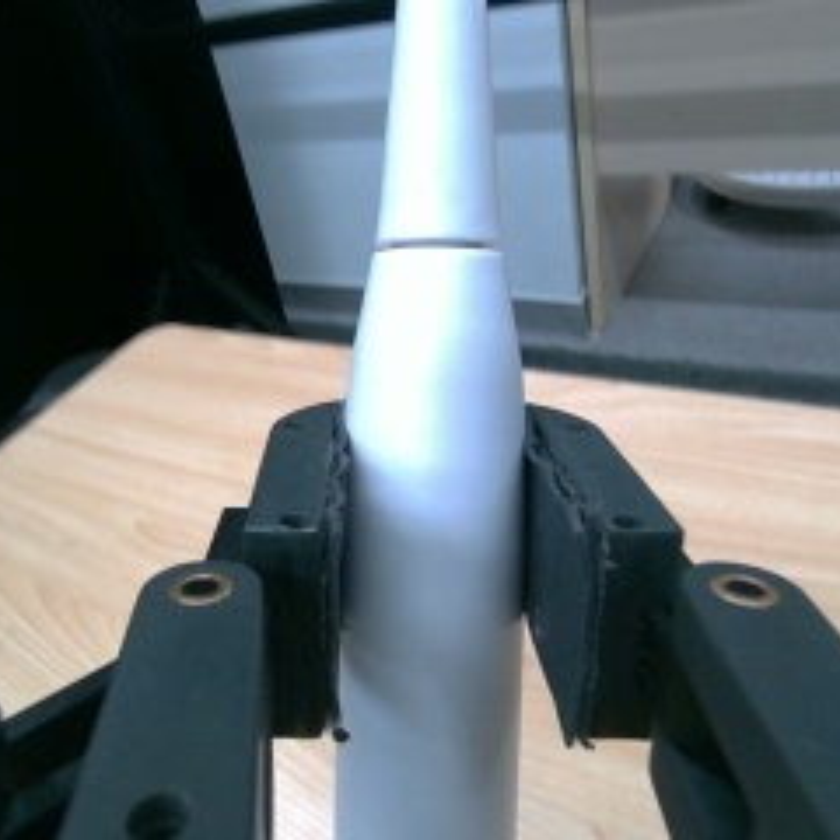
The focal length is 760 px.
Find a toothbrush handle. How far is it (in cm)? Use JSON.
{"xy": [432, 526], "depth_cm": 9.1}
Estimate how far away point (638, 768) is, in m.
0.26
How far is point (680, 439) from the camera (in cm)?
37.7
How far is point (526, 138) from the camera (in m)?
1.36
